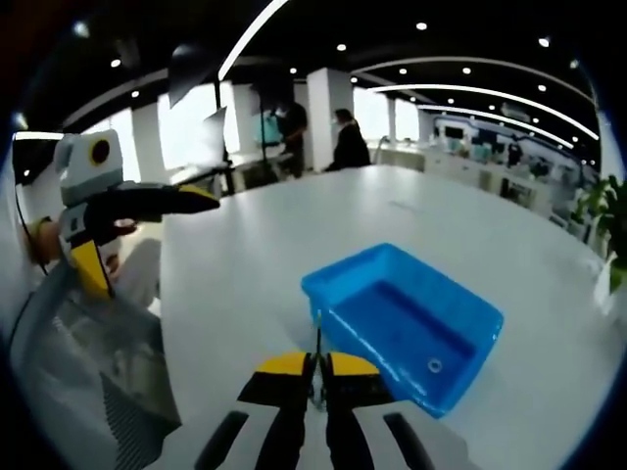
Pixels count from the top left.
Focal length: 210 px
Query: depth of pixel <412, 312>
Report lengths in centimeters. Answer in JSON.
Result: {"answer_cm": 20.9}
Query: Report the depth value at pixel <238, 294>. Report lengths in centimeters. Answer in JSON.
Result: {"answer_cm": 26.1}
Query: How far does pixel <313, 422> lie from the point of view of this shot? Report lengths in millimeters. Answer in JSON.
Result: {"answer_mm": 124}
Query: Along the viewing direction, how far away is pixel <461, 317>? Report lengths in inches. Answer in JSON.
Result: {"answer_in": 6.4}
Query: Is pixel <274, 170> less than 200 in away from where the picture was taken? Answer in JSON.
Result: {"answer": true}
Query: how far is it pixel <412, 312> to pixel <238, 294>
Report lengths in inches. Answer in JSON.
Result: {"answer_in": 8.7}
